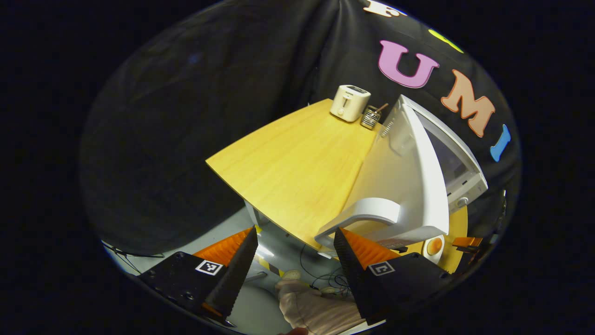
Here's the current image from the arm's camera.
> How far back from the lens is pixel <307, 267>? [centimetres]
79.8
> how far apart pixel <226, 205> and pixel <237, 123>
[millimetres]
560
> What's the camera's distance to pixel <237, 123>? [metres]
0.543
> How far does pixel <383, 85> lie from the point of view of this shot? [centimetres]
60.9
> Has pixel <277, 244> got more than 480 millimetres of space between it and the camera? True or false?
True.
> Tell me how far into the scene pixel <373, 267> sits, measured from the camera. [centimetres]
6.4
